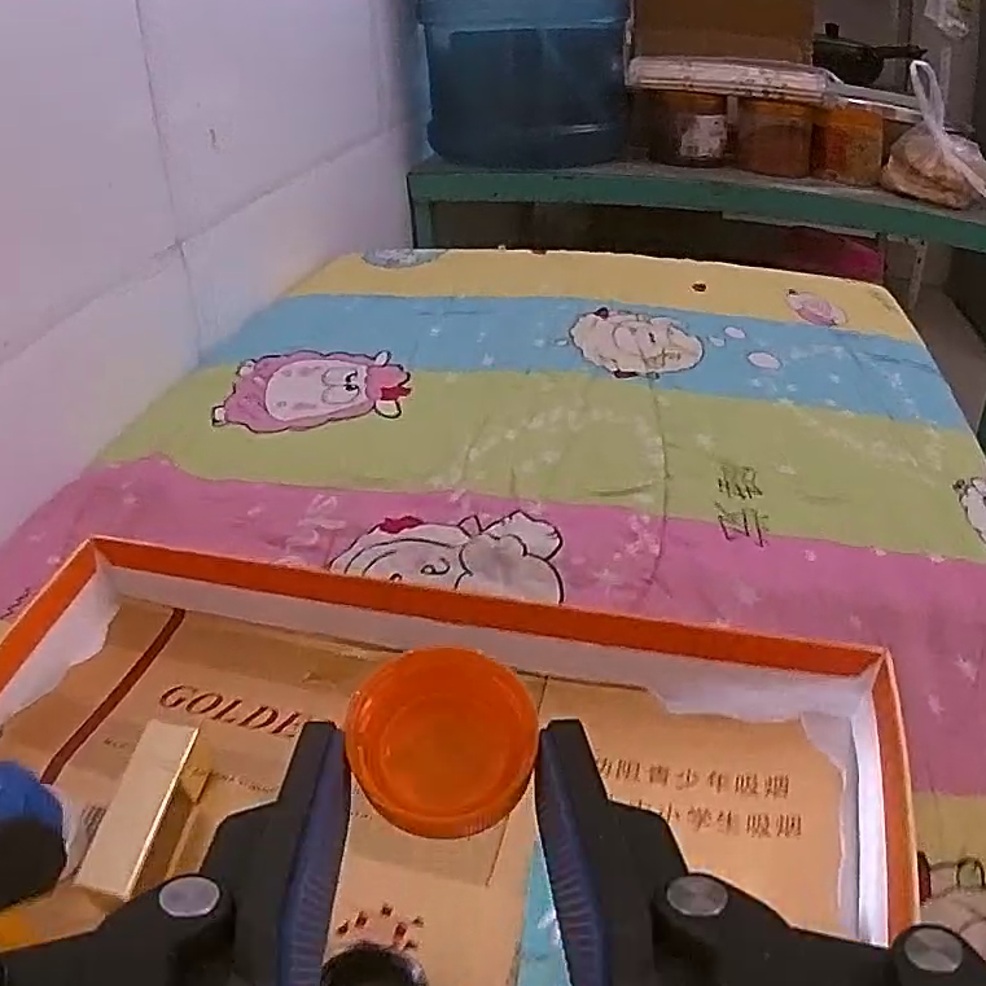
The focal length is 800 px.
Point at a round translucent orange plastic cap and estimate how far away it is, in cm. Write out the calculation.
Position in the image: (443, 730)
Endpoints: (441, 648), (441, 837)
Size in pixels = 837 - 648 = 189 px
True size ≈ 3.1 cm
Depth = focal length × true size / size in pixels = 800 × 3.1 / 189 = 13.1 cm
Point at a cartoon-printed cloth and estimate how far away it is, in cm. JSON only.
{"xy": [660, 437], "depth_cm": 39.8}
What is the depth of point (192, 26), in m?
0.451
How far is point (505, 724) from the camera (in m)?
0.124
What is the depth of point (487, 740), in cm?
12.4
